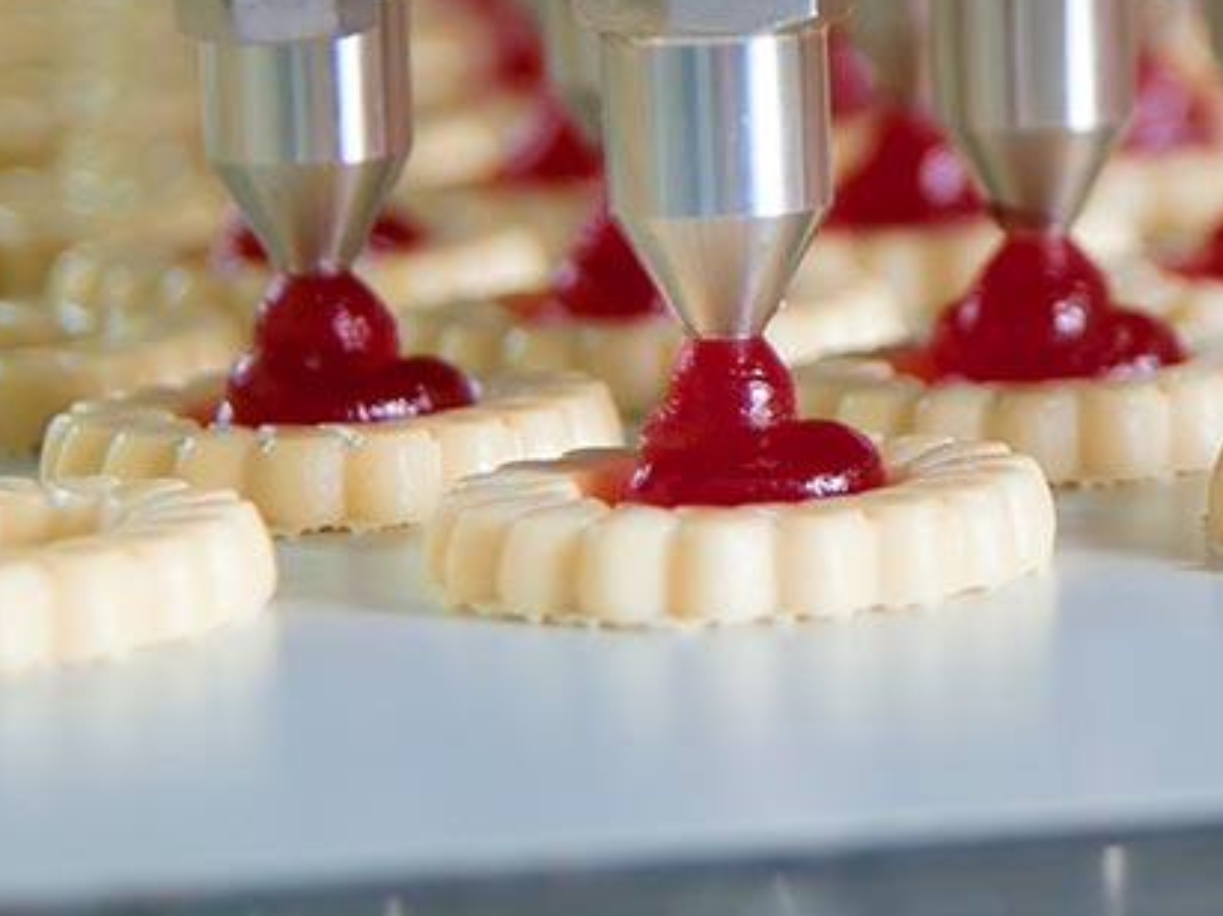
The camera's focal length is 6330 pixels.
- What distance separates the stainless steel nozzle seen at 715,120 from the camera in cm?
- Around 54.7 cm
- Report the depth value at the cream colored pastry seen at 739,545. [cm]
- Around 55.2 cm
- Which of these is closer to the viewer: pixel 653,560 or pixel 1153,376?
- Pixel 653,560
- Depth reading at the conical nozzle seen at 305,105 in cm?
- Around 61.0 cm
